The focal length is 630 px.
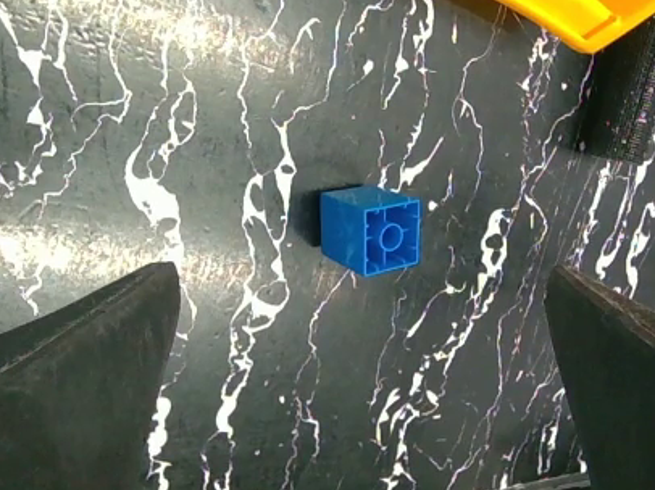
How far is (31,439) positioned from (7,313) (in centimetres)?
18.4

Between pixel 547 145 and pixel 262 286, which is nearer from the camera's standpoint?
pixel 262 286

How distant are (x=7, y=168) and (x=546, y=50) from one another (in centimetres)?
30.0

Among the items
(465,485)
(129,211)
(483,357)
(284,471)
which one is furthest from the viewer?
(465,485)

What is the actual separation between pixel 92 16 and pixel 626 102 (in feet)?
1.039

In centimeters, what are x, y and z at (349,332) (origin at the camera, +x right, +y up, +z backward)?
(1.2, -4.8, -34.9)

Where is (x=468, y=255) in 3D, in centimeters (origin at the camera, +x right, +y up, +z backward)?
(8.7, -0.6, -38.5)

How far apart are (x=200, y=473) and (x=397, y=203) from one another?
6.49 inches

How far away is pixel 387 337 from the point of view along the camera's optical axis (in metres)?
0.366

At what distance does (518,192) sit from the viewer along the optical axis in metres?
0.394

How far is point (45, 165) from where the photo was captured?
245mm

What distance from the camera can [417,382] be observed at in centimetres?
39.0

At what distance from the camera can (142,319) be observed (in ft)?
0.426

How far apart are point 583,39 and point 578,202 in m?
0.128

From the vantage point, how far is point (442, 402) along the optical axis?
408 mm

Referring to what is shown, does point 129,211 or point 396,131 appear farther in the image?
point 396,131

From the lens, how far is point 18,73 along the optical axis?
0.231 m

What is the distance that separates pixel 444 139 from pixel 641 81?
0.474 feet

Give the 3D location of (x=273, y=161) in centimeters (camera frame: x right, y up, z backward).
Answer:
(-2.5, 3.9, -29.6)

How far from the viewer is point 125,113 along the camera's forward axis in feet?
0.835

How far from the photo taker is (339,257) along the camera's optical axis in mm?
304

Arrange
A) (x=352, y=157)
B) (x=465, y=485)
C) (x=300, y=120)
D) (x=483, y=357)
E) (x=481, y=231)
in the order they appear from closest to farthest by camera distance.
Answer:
(x=300, y=120)
(x=352, y=157)
(x=481, y=231)
(x=483, y=357)
(x=465, y=485)
